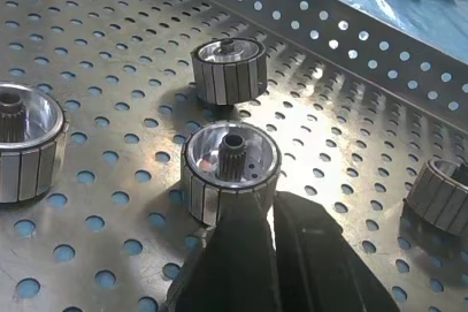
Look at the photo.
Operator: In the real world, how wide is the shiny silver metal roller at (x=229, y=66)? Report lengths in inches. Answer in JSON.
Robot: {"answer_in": 1.3}
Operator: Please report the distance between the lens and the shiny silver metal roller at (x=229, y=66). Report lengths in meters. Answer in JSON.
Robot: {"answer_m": 0.207}
